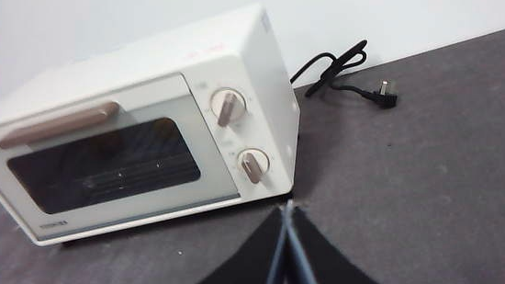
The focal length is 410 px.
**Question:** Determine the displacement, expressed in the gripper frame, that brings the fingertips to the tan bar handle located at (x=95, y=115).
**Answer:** It's 0.192 meters left, 0.058 meters down and 0.291 meters forward.

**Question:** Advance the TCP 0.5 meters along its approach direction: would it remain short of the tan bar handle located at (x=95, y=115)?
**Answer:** No.

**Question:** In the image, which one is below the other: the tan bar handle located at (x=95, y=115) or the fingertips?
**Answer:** The fingertips appear below the tan bar handle located at (x=95, y=115) in the image.

